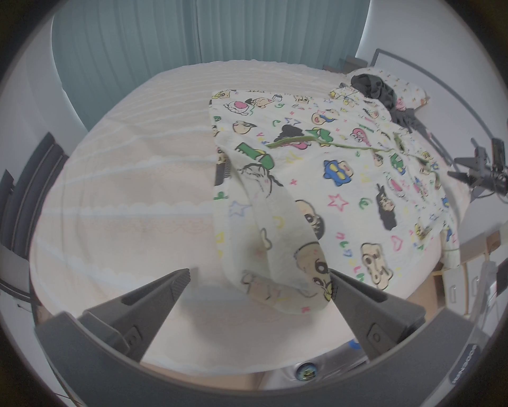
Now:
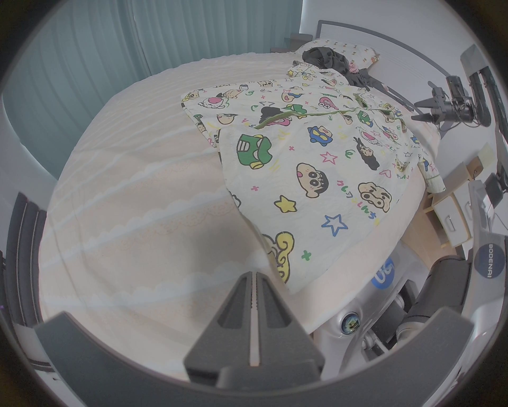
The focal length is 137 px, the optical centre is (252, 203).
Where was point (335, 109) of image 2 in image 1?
[367, 145]
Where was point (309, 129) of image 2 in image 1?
[326, 162]
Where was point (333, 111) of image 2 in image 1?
[363, 146]
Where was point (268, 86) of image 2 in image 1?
[304, 102]
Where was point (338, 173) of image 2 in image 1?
[341, 224]
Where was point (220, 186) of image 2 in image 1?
[204, 201]
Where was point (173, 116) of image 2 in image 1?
[197, 111]
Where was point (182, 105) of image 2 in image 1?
[210, 102]
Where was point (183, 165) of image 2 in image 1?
[181, 167]
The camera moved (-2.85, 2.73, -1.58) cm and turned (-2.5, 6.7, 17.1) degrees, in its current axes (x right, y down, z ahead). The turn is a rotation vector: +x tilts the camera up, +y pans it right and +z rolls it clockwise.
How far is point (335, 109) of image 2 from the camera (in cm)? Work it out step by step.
Same point in image 1: (367, 145)
Lens distortion: too large to triangulate
Depth by eye ≈ 22.9 cm
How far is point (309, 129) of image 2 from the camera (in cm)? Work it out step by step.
Same point in image 1: (326, 162)
Lens distortion: too large to triangulate
Depth by eye ≈ 18.5 cm
